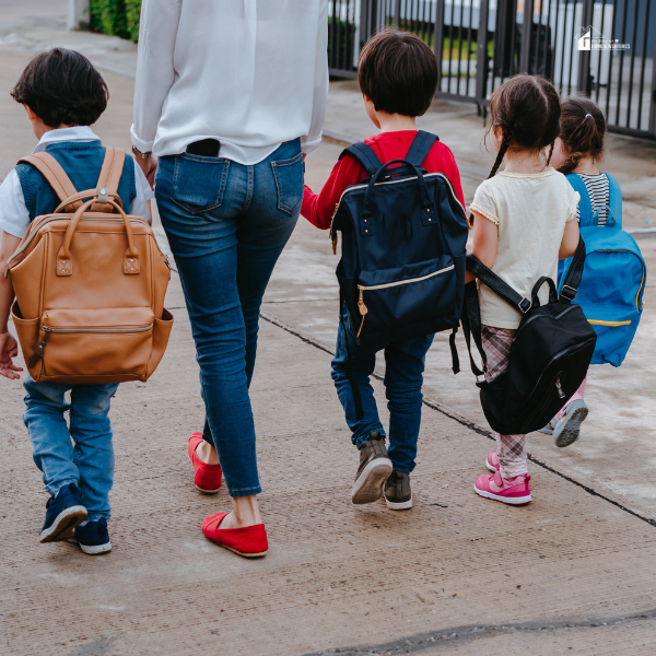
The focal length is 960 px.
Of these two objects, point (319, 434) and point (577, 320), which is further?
point (319, 434)

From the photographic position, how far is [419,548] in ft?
10.1

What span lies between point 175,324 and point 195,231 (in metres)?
2.63

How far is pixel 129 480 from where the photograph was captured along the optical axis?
347cm

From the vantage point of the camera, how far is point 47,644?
2.49 meters

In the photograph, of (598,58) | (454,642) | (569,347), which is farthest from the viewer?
(598,58)

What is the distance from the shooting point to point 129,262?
8.79ft

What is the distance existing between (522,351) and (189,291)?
112 centimetres

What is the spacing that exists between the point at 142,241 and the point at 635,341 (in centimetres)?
337

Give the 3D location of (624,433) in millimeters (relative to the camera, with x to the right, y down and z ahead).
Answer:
(1253, 445, 4055)

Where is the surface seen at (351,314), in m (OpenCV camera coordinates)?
(0.07, -0.04, 2.95)

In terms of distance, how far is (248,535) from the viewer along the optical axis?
9.67 feet

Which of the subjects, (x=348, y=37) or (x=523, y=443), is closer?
(x=523, y=443)

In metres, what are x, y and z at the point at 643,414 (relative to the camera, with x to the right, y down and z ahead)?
(1.40, 0.39, 4.25)

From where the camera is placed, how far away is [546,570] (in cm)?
296

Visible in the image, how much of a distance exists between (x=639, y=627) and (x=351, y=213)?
4.71ft

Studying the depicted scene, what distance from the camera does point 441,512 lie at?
3.33 meters

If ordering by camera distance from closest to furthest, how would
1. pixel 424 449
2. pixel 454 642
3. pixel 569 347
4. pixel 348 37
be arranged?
1. pixel 454 642
2. pixel 569 347
3. pixel 424 449
4. pixel 348 37

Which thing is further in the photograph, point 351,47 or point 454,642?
point 351,47

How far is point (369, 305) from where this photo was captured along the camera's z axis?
2.90 metres

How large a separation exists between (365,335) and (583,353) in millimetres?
754

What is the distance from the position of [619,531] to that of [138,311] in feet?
5.76

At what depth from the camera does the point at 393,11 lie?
1352cm
